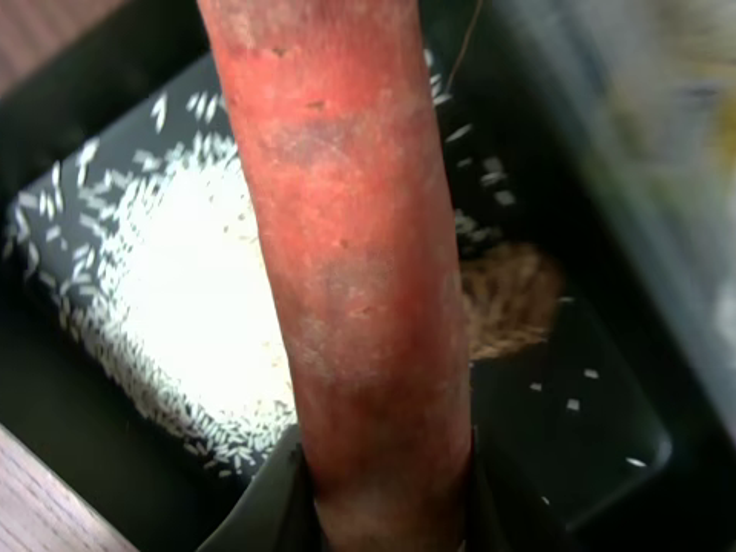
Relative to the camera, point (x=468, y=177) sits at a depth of 186 mm.
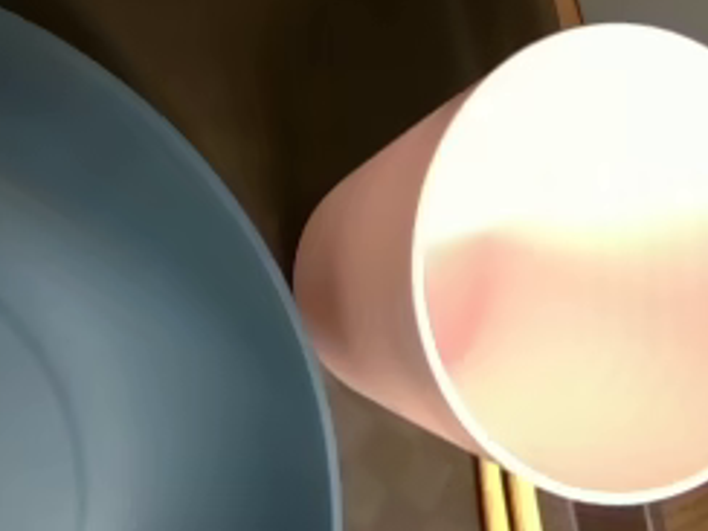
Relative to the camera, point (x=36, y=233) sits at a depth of 191 mm.
